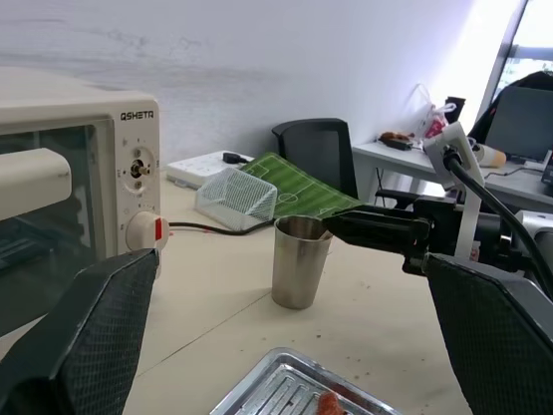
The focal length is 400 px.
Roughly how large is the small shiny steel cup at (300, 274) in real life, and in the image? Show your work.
Actual size ≈ 9.8 cm
Edge pixels: (299, 309), (304, 217)
Size in the image = √((304 - 299)² + (309 - 217)²) = 92 px
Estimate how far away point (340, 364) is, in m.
0.344
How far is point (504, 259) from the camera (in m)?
0.274
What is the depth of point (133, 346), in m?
0.081
